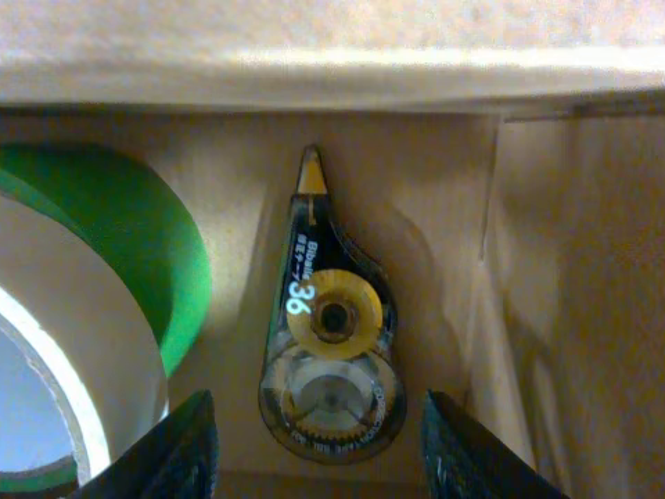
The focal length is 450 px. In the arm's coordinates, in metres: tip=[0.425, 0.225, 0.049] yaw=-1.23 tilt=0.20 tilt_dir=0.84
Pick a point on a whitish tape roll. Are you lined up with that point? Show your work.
Whitish tape roll: pixel (7, 257)
Where the gripper would land: (336, 319)
Offset right in the image ≈ -0.058 m
Offset up in the image ≈ 0.034 m
Image right, in the arm's axes = (cos(yaw), sin(yaw)) = (cos(-1.23), sin(-1.23)) = (0.334, -0.942)
Image up, in the arm's axes = (-sin(yaw), cos(yaw)) = (0.942, 0.334)
Move = offset right × image right + offset up × image up = -0.058 × (0.334, -0.942) + 0.034 × (0.942, 0.334) = (0.013, 0.066) m
Target = tip + move = (0.425, 0.225) + (0.013, 0.066) = (0.438, 0.291) m
Length of the move = √(0.013² + 0.066²) = 0.067 m
Lined up (within 0.02 m)? 0.067 ≥ 0.02, so no
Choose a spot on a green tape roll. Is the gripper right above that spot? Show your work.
Green tape roll: pixel (86, 186)
Where the gripper would land: (336, 319)
Offset right in the image ≈ -0.064 m
Offset up in the image ≈ 0.043 m
Image right, in the arm's axes = (cos(yaw), sin(yaw)) = (cos(-1.23), sin(-1.23)) = (0.334, -0.942)
Image up, in the arm's axes = (-sin(yaw), cos(yaw)) = (0.942, 0.334)
Move = offset right × image right + offset up × image up = -0.064 × (0.334, -0.942) + 0.043 × (0.942, 0.334) = (0.019, 0.075) m
Target = tip + move = (0.425, 0.225) + (0.019, 0.075) = (0.444, 0.300) m
Length of the move = √(0.019² + 0.075²) = 0.077 m
Lined up (within 0.02 m)? 0.077 ≥ 0.02, so no
